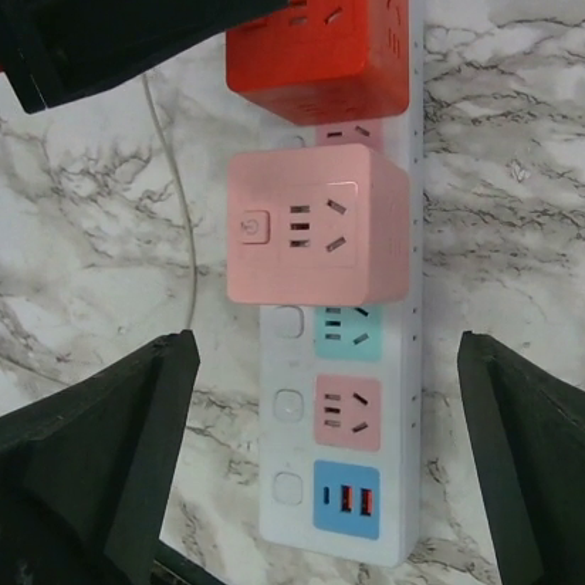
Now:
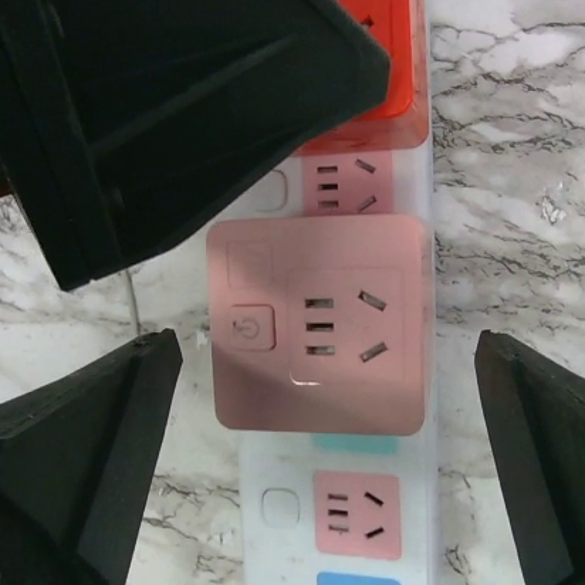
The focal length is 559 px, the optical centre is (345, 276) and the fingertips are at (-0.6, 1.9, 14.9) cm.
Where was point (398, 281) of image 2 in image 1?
[354, 192]
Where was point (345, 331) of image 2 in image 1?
[317, 229]
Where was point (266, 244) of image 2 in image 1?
[266, 167]
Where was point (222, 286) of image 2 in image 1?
[236, 199]
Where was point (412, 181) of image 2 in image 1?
[397, 140]
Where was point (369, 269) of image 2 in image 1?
[335, 183]
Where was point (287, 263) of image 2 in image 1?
[280, 180]
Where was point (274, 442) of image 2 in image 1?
[286, 349]
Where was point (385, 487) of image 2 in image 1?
[370, 390]
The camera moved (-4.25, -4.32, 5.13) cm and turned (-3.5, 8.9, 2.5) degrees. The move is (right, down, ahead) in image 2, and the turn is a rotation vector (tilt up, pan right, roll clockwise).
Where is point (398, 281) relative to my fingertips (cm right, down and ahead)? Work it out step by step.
Same point in image 1: (354, 192)
Lens distortion: small
Without the rotation = (354, 192) rotated by (3.5, -8.9, -2.5) degrees = (262, 157)
Parallax in x = 262 - 398 = -136 px
Pixels from centre = 262 - 345 = -83 px
Depth = (focal length * move right - pixels from centre * move ahead) / parallax = (559 * (-4.25) - (-83) * 5.13) / (-136) = (-2375.75 - (-425.79)) / (-136) = -1949.96 / (-136) = 14.3 cm
Right of the camera = (x - centre x) * depth / focal length = (398 - 345) * 14.3 / 559 = 1.4 cm
Down from the camera = (y - centre y) * depth / focal length = (281 - 276) * 14.3 / 559 = 0.1 cm
Offset = (right, down, depth) - fingertips = (1.4, 0.1, 14.3) - (-0.6, 1.9, 14.9) = (2.0, -1.8, -0.6) cm
Is that point where the fingertips would close? maybe
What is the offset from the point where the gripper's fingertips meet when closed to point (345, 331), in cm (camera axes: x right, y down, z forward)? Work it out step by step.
Same point in image 1: (317, 229)
Lens distortion: small
Without the rotation = (317, 229) rotated by (3.5, -8.9, -2.5) degrees = (225, 196)
Parallax in y = 196 - 331 = -135 px
Pixels from centre = 196 - 276 = -80 px
Depth = (focal length * move down - pixels from centre * move ahead) / parallax = (559 * (-4.32) - (-80) * 5.13) / (-135) = (-2414.88 - (-410.4)) / (-135) = -2004.48 / (-135) = 14.8 cm
Right of the camera = (x - centre x) * depth / focal length = (345 - 345) * 14.8 / 559 = 0.0 cm
Down from the camera = (y - centre y) * depth / focal length = (331 - 276) * 14.8 / 559 = 1.5 cm
Offset = (right, down, depth) - fingertips = (0.0, 1.5, 14.8) - (-0.6, 1.9, 14.9) = (0.6, -0.4, -0.1) cm
Is that point where the fingertips would close? yes
